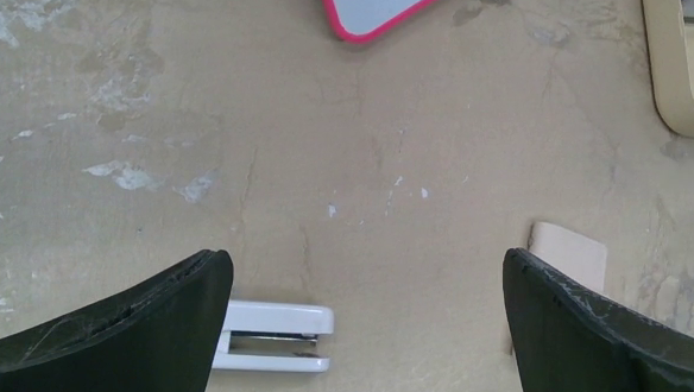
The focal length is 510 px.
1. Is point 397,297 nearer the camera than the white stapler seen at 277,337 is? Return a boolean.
False
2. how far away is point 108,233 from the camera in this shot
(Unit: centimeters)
30.6 cm
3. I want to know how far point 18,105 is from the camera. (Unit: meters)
0.300 m
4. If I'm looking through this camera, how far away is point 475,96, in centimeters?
39.4 cm
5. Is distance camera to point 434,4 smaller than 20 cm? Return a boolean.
False
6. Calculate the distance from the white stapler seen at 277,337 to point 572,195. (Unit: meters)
0.266 m
